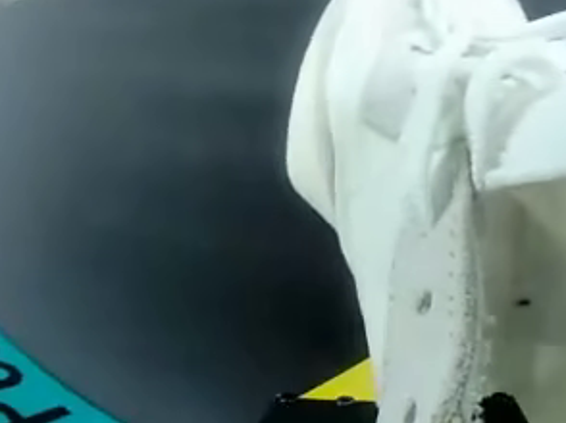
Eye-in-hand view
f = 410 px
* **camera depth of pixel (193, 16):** 290 mm
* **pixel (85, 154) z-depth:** 312 mm
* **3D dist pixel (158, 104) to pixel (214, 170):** 76 mm
